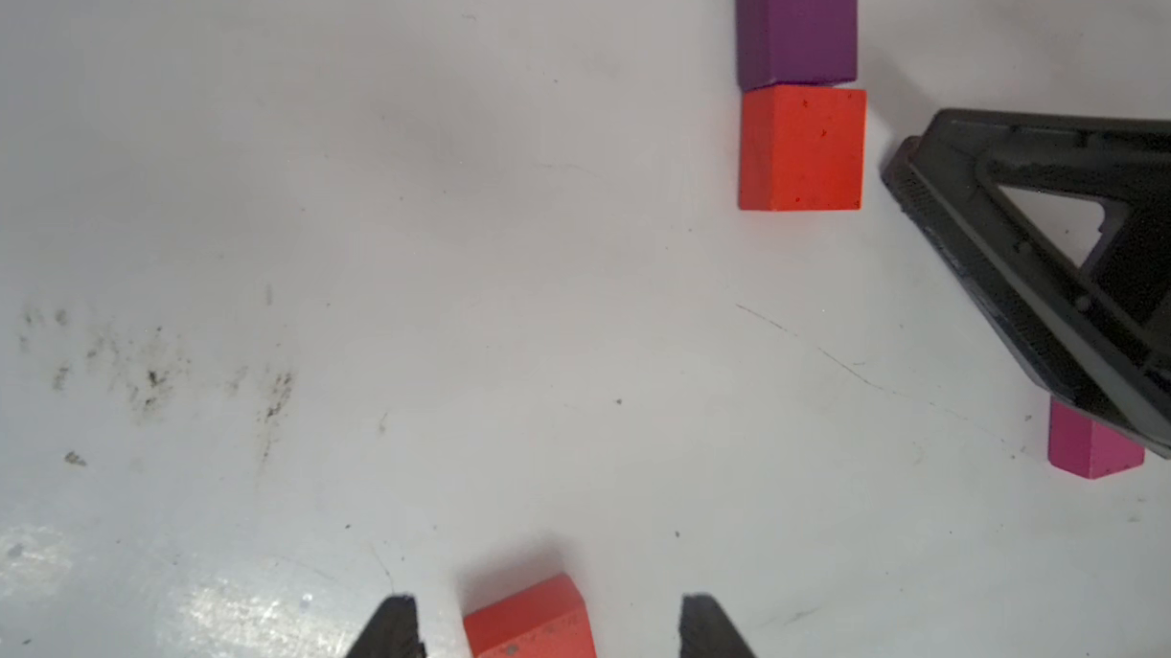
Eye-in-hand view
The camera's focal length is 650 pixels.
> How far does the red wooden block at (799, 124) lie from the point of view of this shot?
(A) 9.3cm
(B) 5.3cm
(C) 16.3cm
(C)
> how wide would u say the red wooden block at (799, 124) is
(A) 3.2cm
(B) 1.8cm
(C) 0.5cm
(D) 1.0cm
(A)
